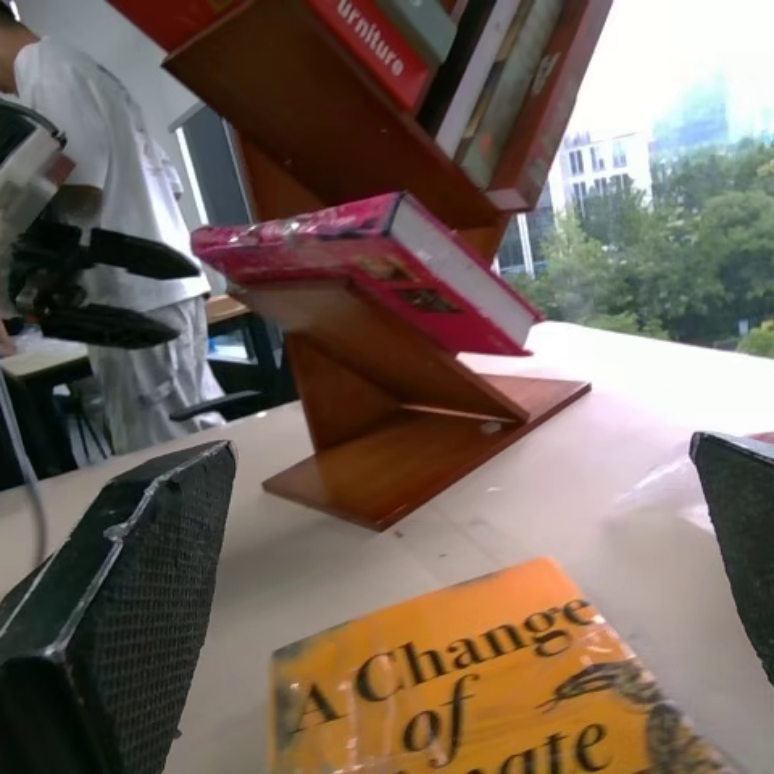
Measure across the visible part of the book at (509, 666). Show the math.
Physical size ≈ 15.5 cm
Edges: (271, 666), (644, 666)
Size in the image = 644 − 271 = 373 px
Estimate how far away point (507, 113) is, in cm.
45.9
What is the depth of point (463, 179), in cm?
44.6
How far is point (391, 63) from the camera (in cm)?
39.7
